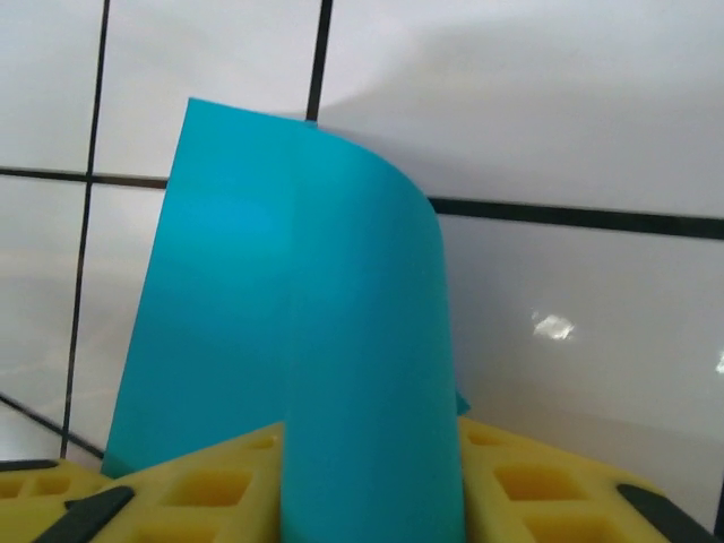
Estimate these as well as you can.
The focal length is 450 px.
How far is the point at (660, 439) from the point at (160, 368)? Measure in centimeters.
I'd say 13.7cm.
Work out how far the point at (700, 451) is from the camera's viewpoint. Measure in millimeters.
I'd estimate 79mm.
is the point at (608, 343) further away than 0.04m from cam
Yes.
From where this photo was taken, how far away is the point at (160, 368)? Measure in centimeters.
It's roughly 14.5cm from the lens.
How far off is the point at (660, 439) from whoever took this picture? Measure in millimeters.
The depth is 81mm.
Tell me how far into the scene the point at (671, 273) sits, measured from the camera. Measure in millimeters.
Roughly 81mm.
